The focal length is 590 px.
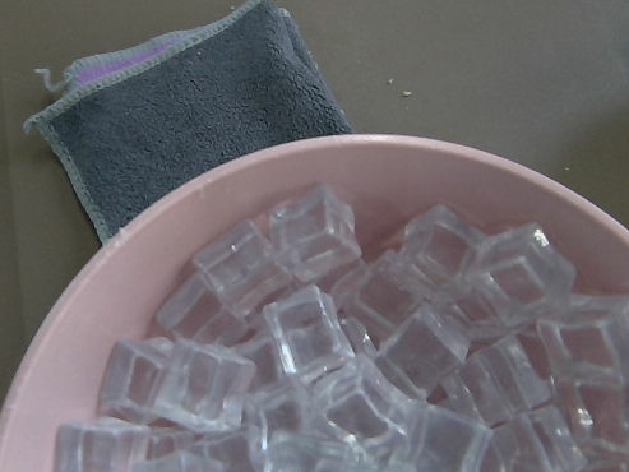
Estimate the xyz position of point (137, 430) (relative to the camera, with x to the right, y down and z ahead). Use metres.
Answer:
(-0.054, 0.059, 0.180)

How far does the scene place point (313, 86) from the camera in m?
0.271

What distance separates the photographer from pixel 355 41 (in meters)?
0.297

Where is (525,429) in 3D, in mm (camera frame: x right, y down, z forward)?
(66, 60, 190)

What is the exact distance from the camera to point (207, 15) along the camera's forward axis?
29.9 centimetres

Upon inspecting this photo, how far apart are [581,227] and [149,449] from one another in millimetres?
147

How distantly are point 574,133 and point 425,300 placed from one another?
0.461ft

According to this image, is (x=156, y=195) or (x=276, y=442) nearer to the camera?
(x=276, y=442)

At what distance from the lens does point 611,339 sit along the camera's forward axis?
0.184m

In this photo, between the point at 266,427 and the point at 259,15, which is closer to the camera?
the point at 266,427

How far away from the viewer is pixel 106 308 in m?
0.172

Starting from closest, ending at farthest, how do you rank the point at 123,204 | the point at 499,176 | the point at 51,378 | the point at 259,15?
the point at 51,378, the point at 499,176, the point at 123,204, the point at 259,15

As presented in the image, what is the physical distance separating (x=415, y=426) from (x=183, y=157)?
0.156m

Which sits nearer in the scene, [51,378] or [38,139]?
[51,378]

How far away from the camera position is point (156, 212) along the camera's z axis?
0.167 metres

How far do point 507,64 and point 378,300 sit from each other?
0.527 feet

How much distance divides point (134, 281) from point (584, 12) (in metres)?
0.266

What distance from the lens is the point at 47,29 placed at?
11.62 inches

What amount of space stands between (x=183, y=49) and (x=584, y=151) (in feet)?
0.650

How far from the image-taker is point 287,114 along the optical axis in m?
0.269

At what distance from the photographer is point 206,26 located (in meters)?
0.293

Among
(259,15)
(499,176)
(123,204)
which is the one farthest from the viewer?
(259,15)

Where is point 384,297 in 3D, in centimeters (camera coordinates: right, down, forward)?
(2.4, 2.1, 20.3)
